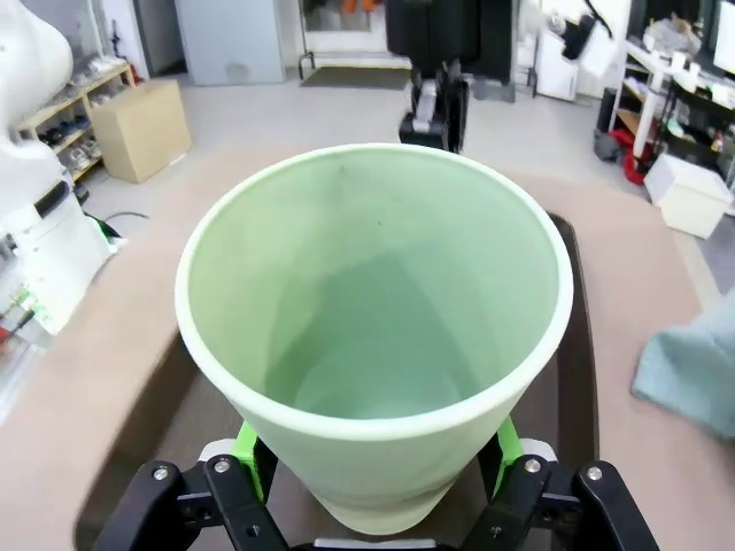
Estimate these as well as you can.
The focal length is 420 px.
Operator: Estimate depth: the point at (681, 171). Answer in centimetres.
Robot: 166.0 cm.
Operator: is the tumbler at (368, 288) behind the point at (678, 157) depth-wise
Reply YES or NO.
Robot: NO.
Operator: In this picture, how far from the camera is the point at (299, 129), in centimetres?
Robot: 255.6 cm.
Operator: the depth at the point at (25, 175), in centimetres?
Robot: 35.6 cm.
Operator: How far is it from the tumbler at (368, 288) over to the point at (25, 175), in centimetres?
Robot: 48.0 cm.
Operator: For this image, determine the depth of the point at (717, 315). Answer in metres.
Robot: 0.297 m.
